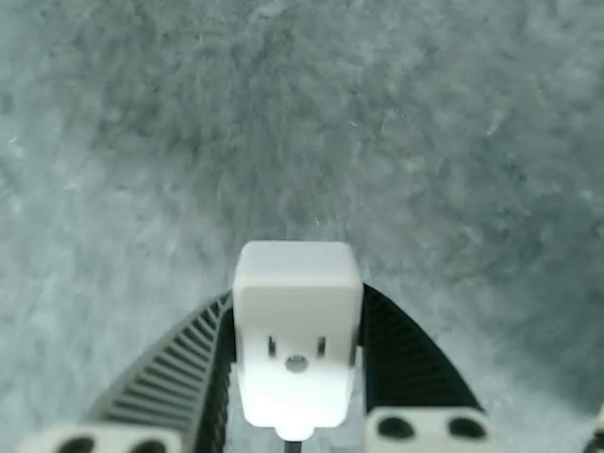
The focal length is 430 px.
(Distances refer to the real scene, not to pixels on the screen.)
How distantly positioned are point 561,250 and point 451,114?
2.83 inches

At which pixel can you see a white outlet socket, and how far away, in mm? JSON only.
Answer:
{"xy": [297, 344], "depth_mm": 113}

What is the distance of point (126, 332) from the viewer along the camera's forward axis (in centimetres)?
19.6

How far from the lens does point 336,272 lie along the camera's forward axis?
108mm

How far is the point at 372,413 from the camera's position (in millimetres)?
78

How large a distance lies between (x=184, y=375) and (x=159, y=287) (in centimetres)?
10.6

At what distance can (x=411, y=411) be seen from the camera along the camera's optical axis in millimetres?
76

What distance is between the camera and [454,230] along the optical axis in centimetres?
17.2

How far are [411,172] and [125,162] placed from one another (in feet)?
0.372

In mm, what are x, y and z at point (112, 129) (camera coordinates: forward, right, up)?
(167, -73, 38)

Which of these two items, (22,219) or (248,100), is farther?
(22,219)

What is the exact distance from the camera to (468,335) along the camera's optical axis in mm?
187

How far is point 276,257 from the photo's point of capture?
11.3 centimetres

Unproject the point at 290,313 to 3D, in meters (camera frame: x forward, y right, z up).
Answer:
(0.109, -0.003, -0.022)

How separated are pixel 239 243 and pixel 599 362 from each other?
6.57 inches

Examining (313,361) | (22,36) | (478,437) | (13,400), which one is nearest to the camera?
(478,437)

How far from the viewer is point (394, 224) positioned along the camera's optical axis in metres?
0.172

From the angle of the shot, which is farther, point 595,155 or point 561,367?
point 561,367
